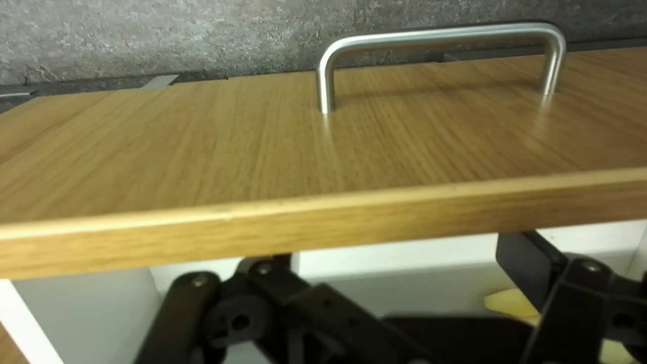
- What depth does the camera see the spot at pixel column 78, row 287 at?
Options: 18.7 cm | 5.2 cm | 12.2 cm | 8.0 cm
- 18.7 cm
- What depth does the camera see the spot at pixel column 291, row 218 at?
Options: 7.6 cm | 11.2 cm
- 11.2 cm
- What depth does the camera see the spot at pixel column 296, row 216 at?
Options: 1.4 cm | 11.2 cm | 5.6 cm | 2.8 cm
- 11.2 cm
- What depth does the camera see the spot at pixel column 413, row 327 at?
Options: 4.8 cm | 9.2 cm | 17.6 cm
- 9.2 cm
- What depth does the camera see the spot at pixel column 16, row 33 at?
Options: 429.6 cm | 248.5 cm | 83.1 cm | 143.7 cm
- 83.1 cm
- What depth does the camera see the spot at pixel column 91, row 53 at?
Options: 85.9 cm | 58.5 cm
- 85.9 cm
